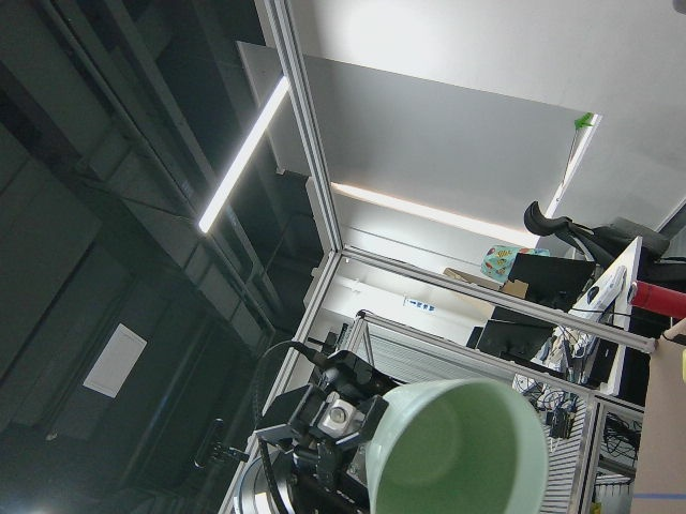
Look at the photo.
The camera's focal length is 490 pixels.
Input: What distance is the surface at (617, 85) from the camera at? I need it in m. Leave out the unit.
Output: 2.90
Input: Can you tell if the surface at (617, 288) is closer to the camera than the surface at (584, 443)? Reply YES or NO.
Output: NO
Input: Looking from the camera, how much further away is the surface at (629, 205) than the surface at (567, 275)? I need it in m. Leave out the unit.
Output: 1.55
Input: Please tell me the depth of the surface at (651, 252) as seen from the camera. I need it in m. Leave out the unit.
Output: 2.44
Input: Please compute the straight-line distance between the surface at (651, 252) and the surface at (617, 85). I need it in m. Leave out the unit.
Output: 1.10
